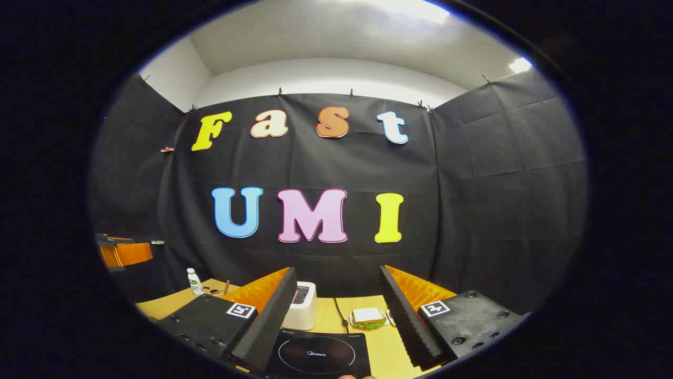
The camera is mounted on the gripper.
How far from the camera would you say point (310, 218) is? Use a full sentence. From the viewpoint of this photo, point (310, 218) is 860 millimetres away.
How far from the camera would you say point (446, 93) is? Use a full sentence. From the viewpoint of this photo, point (446, 93) is 1135 millimetres away.
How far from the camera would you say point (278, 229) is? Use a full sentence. From the viewpoint of this photo, point (278, 229) is 839 millimetres away.
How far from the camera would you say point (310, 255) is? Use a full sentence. From the viewpoint of this photo, point (310, 255) is 832 millimetres away.
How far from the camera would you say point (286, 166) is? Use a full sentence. From the viewpoint of this photo, point (286, 166) is 884 millimetres away.
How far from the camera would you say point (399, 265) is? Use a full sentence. From the viewpoint of this photo, point (399, 265) is 865 millimetres away.
